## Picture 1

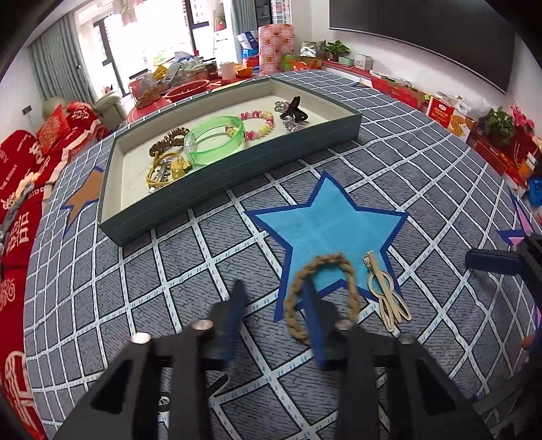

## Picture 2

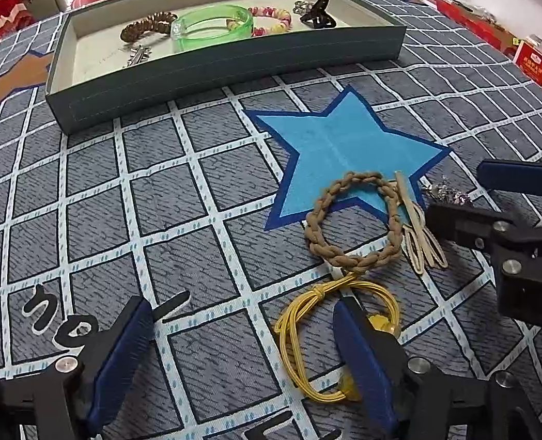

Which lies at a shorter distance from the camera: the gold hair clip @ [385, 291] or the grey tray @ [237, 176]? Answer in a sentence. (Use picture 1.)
Out of the gold hair clip @ [385, 291] and the grey tray @ [237, 176], closest to the camera is the gold hair clip.
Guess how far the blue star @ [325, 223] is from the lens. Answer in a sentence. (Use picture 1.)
As far as I can tell, the blue star @ [325, 223] is 6.1 inches from the camera.
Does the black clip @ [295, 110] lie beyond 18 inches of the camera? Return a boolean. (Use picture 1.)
False
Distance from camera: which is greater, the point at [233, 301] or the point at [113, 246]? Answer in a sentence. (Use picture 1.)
Of the point at [233, 301] and the point at [113, 246], the one farther from the camera is the point at [113, 246].
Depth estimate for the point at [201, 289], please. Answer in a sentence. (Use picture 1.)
Relative to the camera, the point at [201, 289] sits at a depth of 5.2 inches.
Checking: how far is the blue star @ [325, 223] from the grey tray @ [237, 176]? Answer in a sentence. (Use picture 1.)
In the real scene, the blue star @ [325, 223] and the grey tray @ [237, 176] are separated by 3.4 inches, point to point.
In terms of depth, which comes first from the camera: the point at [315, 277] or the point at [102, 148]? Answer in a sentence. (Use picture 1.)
The nearer to the camera, of the point at [315, 277] and the point at [102, 148], is the point at [315, 277].
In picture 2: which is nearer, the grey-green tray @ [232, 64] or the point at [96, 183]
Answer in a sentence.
Weighing the grey-green tray @ [232, 64] against the point at [96, 183] for camera distance, the nearer is the point at [96, 183].
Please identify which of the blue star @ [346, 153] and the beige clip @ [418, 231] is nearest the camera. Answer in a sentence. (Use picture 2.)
Between the beige clip @ [418, 231] and the blue star @ [346, 153], the nearer to the camera turns out to be the beige clip.
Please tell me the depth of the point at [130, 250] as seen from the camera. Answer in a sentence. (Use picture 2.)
From where the picture was taken, the point at [130, 250] is about 5.3 inches away.
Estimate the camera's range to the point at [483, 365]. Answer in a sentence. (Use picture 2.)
The distance between the lens and the point at [483, 365] is 4.3 inches.
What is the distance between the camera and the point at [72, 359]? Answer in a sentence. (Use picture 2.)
The image puts the point at [72, 359] at a depth of 2.7 inches.
